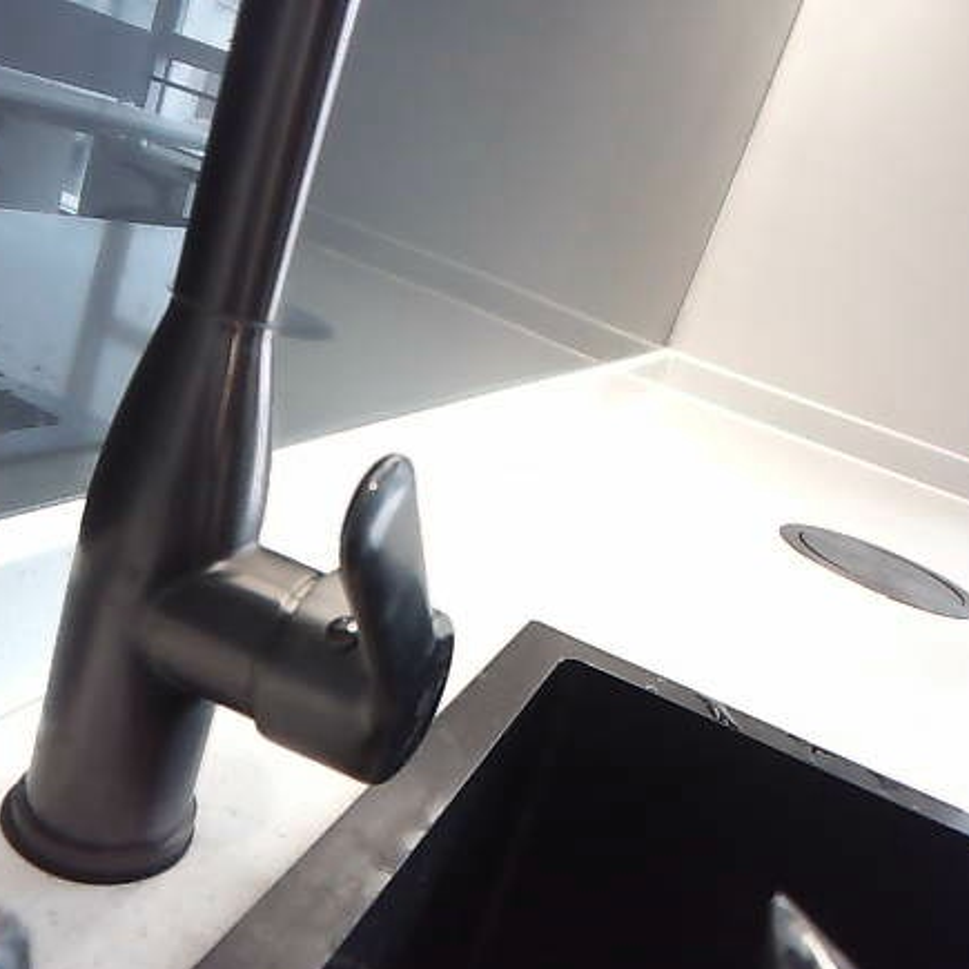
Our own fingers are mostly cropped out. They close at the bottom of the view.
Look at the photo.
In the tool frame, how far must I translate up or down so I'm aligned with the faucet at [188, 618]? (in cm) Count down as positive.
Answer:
4.9
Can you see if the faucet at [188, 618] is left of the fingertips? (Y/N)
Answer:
Y
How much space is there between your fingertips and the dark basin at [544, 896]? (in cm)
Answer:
41.4
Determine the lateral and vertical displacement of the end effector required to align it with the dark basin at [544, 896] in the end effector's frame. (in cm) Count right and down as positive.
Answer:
3.4, 30.6
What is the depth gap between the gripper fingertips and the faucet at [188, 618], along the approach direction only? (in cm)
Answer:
12.9
